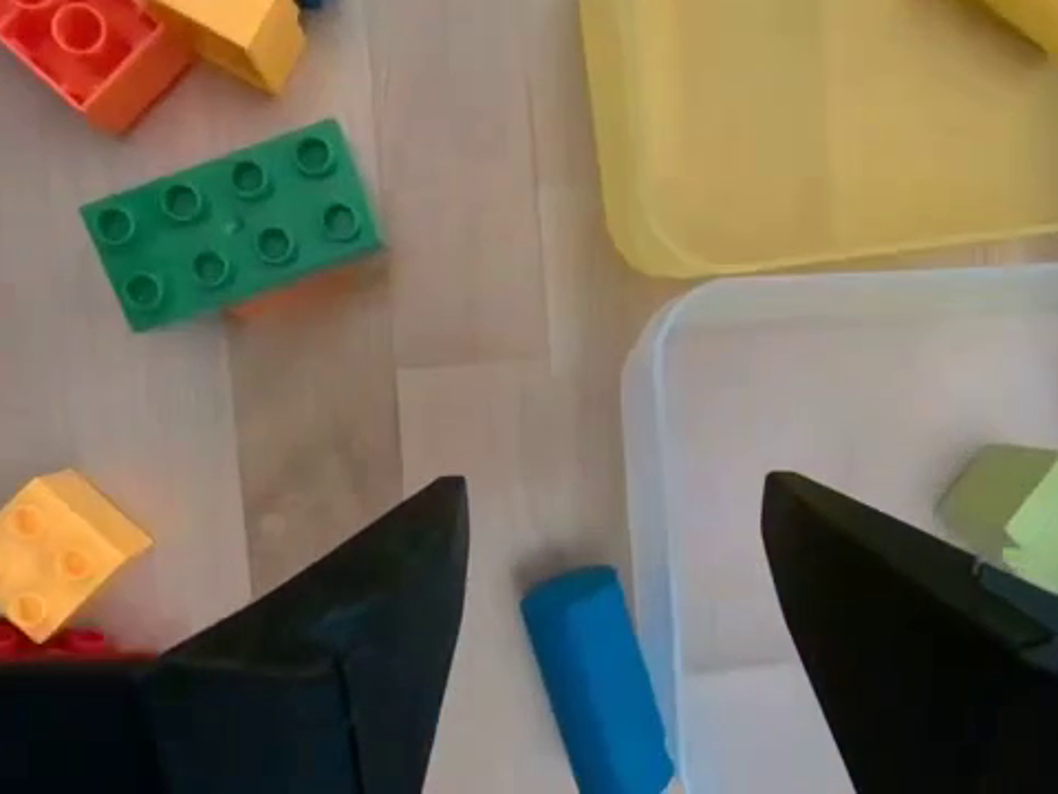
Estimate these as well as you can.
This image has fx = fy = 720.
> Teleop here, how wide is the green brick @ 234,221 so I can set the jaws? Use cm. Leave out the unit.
3.3
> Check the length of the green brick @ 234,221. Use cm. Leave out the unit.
6.4
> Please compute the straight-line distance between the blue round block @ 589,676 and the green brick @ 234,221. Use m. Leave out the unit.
0.149
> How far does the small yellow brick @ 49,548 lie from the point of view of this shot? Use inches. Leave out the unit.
7.4
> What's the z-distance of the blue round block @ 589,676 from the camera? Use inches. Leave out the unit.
7.8
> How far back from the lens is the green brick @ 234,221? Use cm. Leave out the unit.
17.0
